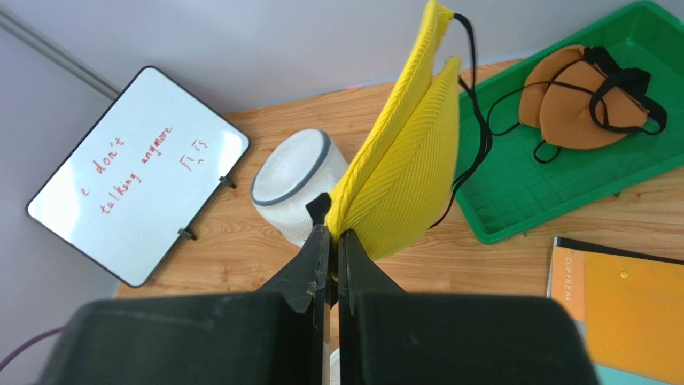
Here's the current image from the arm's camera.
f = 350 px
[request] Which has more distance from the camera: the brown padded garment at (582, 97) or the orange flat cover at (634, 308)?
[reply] the brown padded garment
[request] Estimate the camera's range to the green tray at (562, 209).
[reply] 17.1 inches
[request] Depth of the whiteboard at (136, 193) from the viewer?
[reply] 29.5 inches
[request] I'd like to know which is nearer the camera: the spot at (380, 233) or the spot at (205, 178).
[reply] the spot at (380, 233)
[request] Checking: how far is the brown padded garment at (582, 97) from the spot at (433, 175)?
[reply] 18.9 inches
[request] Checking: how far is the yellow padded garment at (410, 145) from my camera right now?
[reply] 5.6 inches
